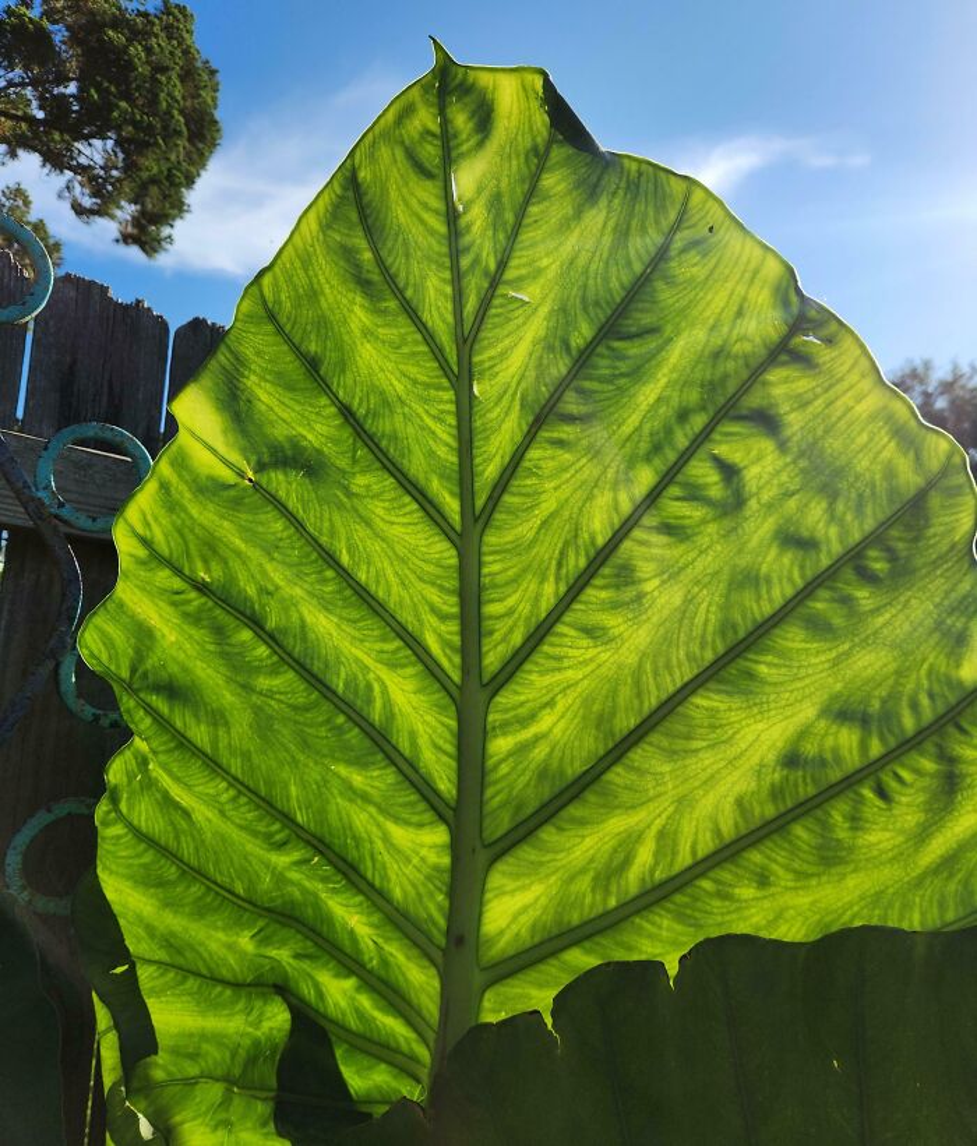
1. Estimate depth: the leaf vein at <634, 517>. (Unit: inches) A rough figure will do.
About 28 in.
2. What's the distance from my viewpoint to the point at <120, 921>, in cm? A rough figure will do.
About 76 cm.
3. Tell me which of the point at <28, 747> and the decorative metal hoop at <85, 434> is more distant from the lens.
The point at <28, 747>.
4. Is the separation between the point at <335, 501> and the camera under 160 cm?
Yes.
